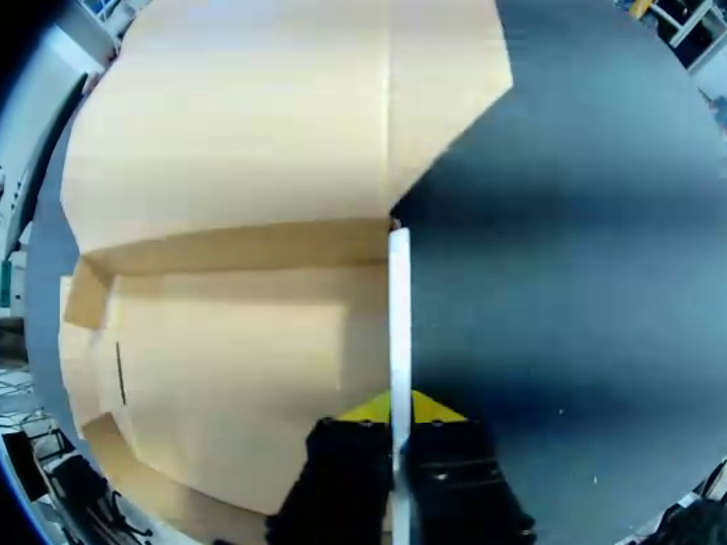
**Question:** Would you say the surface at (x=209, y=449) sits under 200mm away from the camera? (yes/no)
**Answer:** Yes

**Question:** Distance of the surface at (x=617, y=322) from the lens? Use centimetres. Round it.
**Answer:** 10cm.

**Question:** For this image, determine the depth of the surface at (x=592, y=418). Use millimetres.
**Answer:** The depth is 91mm.

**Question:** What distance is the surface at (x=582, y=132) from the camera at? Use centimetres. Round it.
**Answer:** The camera is 11cm from the surface at (x=582, y=132).

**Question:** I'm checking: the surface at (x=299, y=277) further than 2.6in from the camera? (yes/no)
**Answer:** Yes

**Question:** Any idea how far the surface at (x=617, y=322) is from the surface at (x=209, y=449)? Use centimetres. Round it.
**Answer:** Straight line: 23cm.

